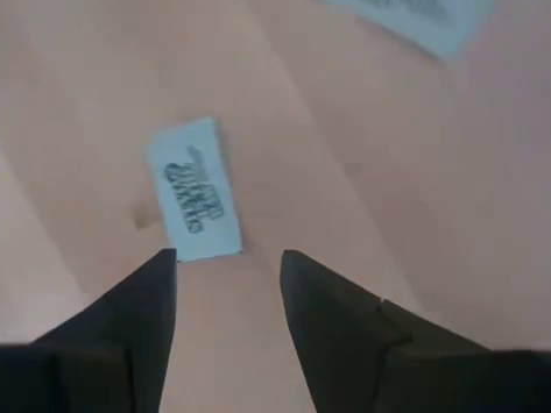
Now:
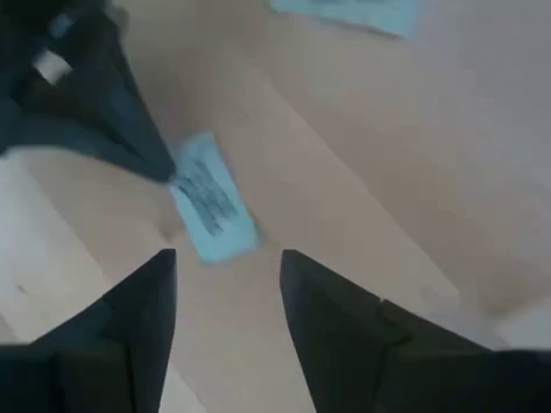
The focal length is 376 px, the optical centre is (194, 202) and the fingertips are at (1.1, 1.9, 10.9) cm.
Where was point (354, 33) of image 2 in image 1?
[396, 45]
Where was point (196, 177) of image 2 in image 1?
[185, 165]
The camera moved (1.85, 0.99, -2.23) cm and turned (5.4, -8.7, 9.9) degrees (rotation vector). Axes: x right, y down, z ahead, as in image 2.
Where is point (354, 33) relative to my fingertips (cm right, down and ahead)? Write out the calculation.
Match in image 1: (396, 45)
Lens distortion: small
Corrected for the turn = (396, 45) rotated by (-5.4, 8.7, -9.9) degrees = (436, 34)
Disparity in x = 436 - 354 = 82 px
Pixels from centre = 436 - 194 = 242 px
Depth = (focal length * move right - pixels from centre * move ahead) / disparity = (376 * 1.85 - 242 * (-2.23)) / 82 = (695.6 - (-539.66)) / 82 = 1235.26 / 82 = 15.1 cm
Right of the camera = (x - centre x) * depth / focal length = (354 - 194) * 15.1 / 376 = 6.4 cm
Down from the camera = (y - centre y) * depth / focal length = (33 - 202) * 15.1 / 376 = -6.8 cm
Offset = (right, down, depth) - fingertips = (6.4, -6.8, 15.1) - (1.1, 1.9, 10.9) = (5.3, -8.7, 4.2) cm
Between the fingers? no
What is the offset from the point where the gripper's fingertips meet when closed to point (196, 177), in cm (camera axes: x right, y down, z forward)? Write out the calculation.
Match in image 1: (185, 165)
Lens distortion: small
Corrected for the turn = (185, 165) rotated by (-5.4, 8.7, -9.9) degrees = (239, 197)
Disparity in x = 239 - 196 = 43 px
Pixels from centre = 239 - 194 = 45 px
Depth = (focal length * move right - pixels from centre * move ahead) / disparity = (376 * 1.85 - 45 * (-2.23)) / 43 = (695.6 - (-100.35)) / 43 = 795.95 / 43 = 18.5 cm
Right of the camera = (x - centre x) * depth / focal length = (196 - 194) * 18.5 / 376 = 0.1 cm
Down from the camera = (y - centre y) * depth / focal length = (177 - 202) * 18.5 / 376 = -1.2 cm
Offset = (right, down, depth) - fingertips = (0.1, -1.2, 18.5) - (1.1, 1.9, 10.9) = (-1.0, -3.1, 7.6) cm
Between the fingers? no
